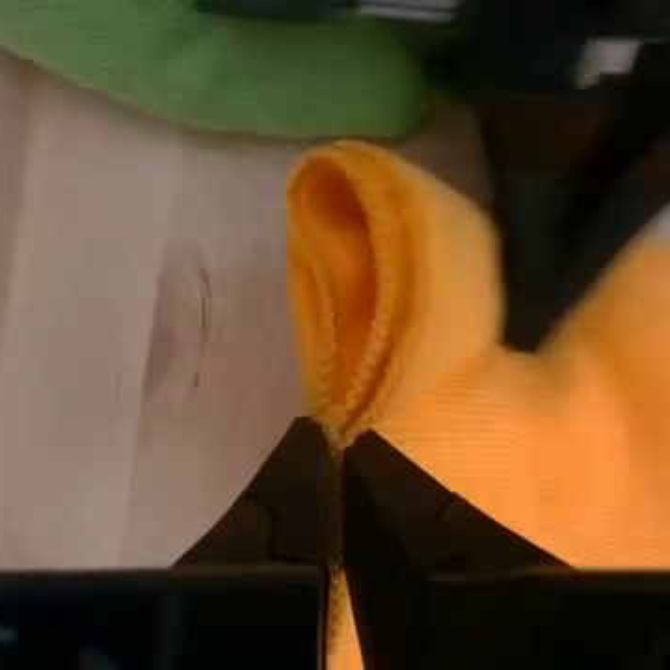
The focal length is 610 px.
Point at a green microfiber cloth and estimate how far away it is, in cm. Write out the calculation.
Position in the image: (235, 75)
Opposite edges: (0, 45), (428, 88)
Span in the image = sqrt((428 - 0)^2 + (88 - 45)^2) = 430 px
Actual span: about 11.4 cm
Depth = focal length * actual span / span in the image = 610 * 11.4 / 430 = 16.2 cm
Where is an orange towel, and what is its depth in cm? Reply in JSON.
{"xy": [665, 445], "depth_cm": 17.4}
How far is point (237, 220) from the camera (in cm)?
17.0
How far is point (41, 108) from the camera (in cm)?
16.5
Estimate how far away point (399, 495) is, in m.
0.07
